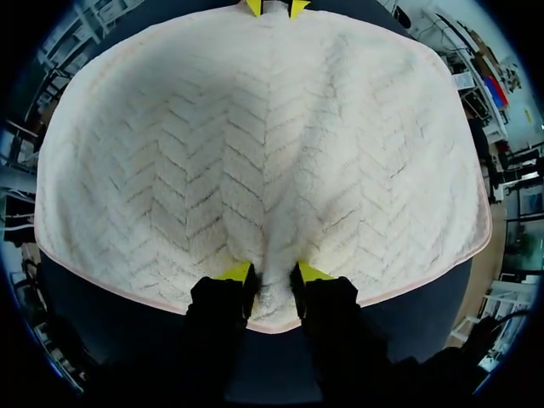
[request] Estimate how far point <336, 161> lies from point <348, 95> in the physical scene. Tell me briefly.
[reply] They're about 0.057 m apart.
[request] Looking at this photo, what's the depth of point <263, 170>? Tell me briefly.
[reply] Close to 0.104 m.
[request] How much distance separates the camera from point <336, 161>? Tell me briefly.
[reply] It's 0.105 m away.
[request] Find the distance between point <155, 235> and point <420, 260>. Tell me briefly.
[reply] 0.197 m or so.
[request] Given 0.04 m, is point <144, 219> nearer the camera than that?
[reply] no
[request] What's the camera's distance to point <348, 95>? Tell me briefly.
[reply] That's 0.108 m.
